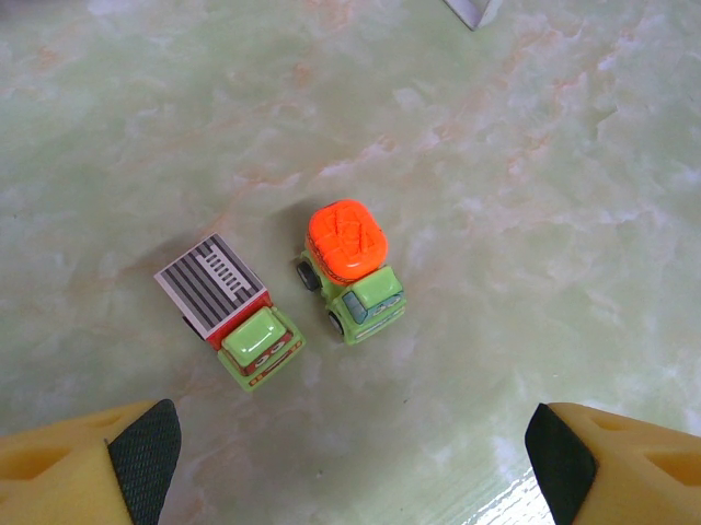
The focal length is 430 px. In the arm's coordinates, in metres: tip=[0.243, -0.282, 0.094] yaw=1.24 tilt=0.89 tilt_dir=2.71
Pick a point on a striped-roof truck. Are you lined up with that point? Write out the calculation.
Striped-roof truck: pixel (222, 300)
Spot straight below the gripper: (330, 410)
Offset right in the image ~ -0.040 m
Offset up in the image ~ 0.032 m
Image right, in the arm's axes = (cos(yaw), sin(yaw)) = (cos(1.24), sin(1.24)) = (0.325, 0.946)
Image up, in the arm's axes = (-sin(yaw), cos(yaw)) = (-0.946, 0.325)
Move = offset right * image right + offset up * image up = -0.040 * (0.325, 0.946) + 0.032 * (-0.946, 0.325) = (-0.043, -0.027) m
Goal = tip + move = (0.243, -0.282) + (-0.043, -0.027) = (0.200, -0.309) m
Distance to move = sqrt((-0.043)**2 + (-0.027)**2) = 0.051 m
Lined up (within 0.02 m)? 0.051 >= 0.02, so no
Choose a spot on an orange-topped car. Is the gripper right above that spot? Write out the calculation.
Orange-topped car: pixel (342, 261)
Spot straight below the gripper: (330, 410)
Offset right in the image ~ 0.000 m
Offset up in the image ~ 0.049 m
Image right, in the arm's axes = (cos(yaw), sin(yaw)) = (cos(1.24), sin(1.24)) = (0.325, 0.946)
Image up, in the arm's axes = (-sin(yaw), cos(yaw)) = (-0.946, 0.325)
Move = offset right * image right + offset up * image up = 0.000 * (0.325, 0.946) + 0.049 * (-0.946, 0.325) = (-0.046, 0.016) m
Goal = tip + move = (0.243, -0.282) + (-0.046, 0.016) = (0.197, -0.266) m
Distance to move = sqrt((-0.046)**2 + 0.016**2) = 0.049 m
Lined up (within 0.02 m)? 0.049 >= 0.02, so no
